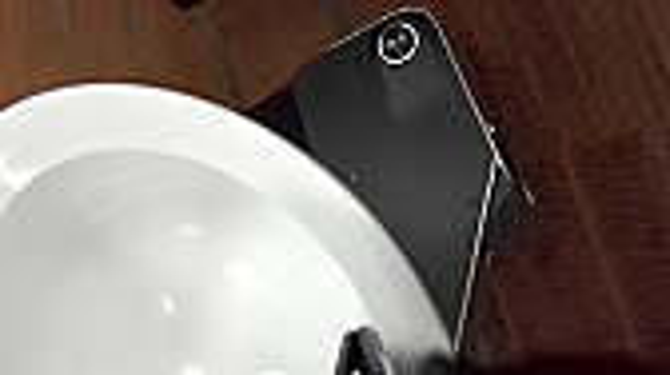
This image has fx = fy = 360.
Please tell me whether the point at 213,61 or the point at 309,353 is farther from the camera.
point at 213,61
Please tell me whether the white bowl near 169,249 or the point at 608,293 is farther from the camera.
point at 608,293
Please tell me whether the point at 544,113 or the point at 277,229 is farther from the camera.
point at 544,113
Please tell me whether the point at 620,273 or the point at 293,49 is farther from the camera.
point at 293,49
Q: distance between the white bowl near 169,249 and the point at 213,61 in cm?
89.7
